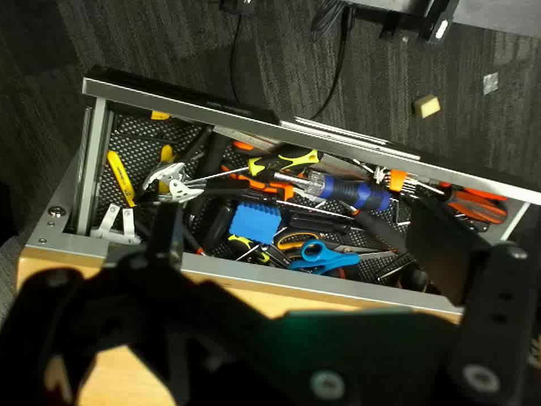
To push the blue block located at (257, 217) closer to the screwdriver located at (364, 195), which way in the camera image should the gripper shove it, left or right?
[A] left
[B] right
B
If this photo were turned upside down, would the blue block located at (257, 217) show up to the right or left of the screwdriver located at (364, 195)?
[A] right
[B] left
A
